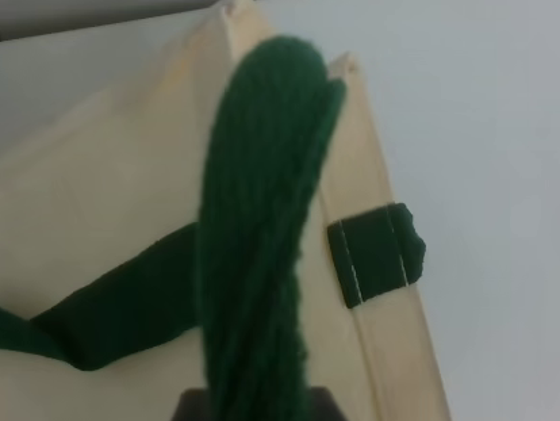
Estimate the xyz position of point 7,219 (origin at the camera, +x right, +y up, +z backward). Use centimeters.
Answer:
(-15.4, -0.5, -45.6)

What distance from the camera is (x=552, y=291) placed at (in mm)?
497

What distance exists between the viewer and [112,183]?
45.4cm

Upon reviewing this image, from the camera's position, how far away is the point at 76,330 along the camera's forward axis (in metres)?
0.421

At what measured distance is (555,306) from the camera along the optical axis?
49.5 centimetres

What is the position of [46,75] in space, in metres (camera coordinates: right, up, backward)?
(-0.138, 0.080, -0.485)

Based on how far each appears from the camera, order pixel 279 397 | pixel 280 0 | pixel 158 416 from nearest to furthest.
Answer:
pixel 279 397, pixel 158 416, pixel 280 0

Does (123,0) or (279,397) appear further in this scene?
(123,0)

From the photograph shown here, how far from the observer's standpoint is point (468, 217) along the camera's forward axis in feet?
1.648

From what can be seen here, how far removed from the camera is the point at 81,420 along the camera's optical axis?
425 millimetres

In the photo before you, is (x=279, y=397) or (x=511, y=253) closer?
(x=279, y=397)

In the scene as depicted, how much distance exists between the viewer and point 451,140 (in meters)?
0.514

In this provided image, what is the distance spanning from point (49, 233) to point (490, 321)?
0.849ft

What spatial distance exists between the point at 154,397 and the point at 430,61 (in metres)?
0.269

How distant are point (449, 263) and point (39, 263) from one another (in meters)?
0.237

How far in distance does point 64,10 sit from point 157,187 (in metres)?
0.171

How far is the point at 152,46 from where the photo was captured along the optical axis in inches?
19.74

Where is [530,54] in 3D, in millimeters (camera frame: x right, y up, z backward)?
(158, 98, -540)

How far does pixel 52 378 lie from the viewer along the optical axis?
1.414ft

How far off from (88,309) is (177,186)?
8.2cm

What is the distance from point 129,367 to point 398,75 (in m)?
0.244

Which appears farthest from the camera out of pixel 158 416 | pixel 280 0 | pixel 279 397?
pixel 280 0
